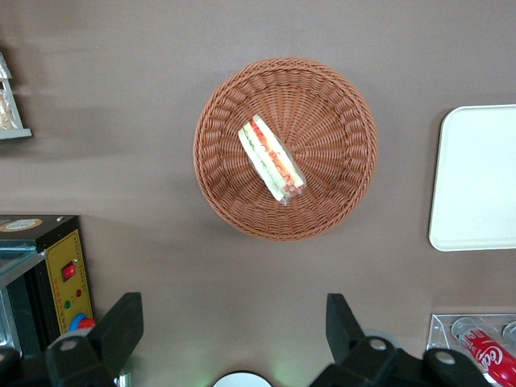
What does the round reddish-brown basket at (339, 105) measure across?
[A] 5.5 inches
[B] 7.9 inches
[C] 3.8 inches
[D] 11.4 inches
[D]
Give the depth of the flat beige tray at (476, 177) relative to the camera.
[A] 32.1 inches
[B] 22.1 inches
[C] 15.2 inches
[B]
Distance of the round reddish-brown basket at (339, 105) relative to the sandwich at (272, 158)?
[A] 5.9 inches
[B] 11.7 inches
[A]
